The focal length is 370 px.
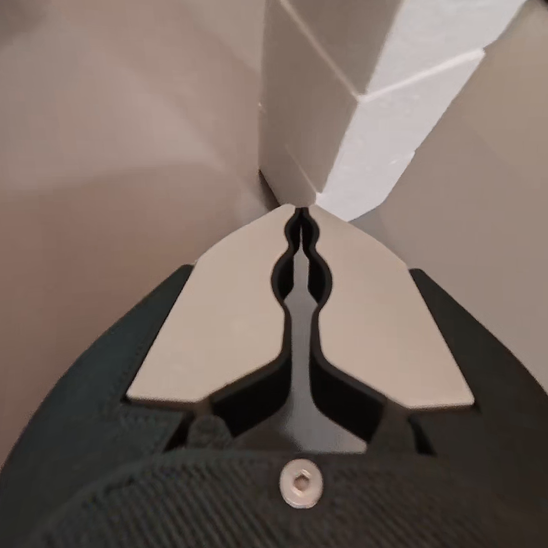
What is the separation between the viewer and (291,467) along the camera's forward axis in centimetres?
5.7

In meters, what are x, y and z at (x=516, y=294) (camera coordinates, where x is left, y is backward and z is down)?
(-0.123, -0.178, 0.009)

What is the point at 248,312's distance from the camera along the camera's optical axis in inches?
3.36

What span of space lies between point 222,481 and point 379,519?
2.1cm

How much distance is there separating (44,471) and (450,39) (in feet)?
0.383

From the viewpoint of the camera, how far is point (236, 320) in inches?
3.30

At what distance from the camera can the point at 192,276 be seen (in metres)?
0.096

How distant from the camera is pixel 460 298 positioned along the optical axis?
17.6 centimetres

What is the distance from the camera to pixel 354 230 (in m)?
0.110

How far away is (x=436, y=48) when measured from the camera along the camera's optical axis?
81 mm

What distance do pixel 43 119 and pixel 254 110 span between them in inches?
4.25

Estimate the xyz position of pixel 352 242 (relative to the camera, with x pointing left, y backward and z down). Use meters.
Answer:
(-0.023, -0.105, -0.010)

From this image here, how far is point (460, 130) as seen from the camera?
20.7 cm

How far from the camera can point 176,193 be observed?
18.3 cm

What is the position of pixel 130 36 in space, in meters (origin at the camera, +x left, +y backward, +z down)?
(0.085, -0.210, -0.143)
